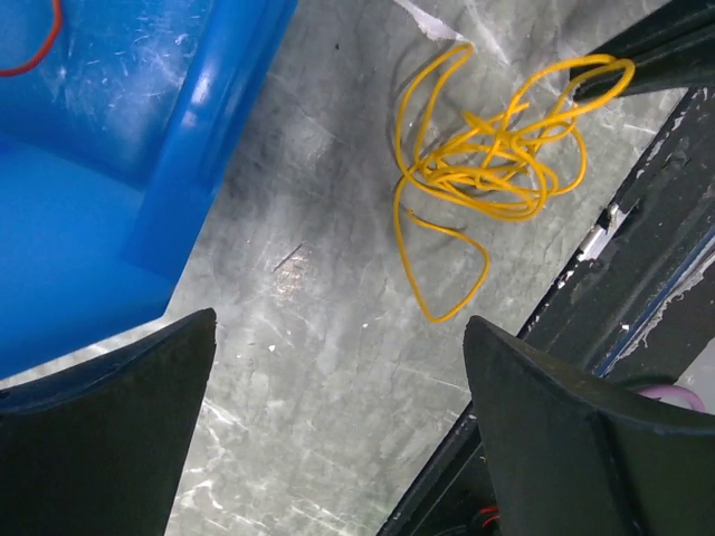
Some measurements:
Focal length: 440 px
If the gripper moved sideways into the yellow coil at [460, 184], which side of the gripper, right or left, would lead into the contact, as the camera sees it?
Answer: right
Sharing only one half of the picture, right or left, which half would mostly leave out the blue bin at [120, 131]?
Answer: right
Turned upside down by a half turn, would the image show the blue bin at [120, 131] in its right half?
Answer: yes
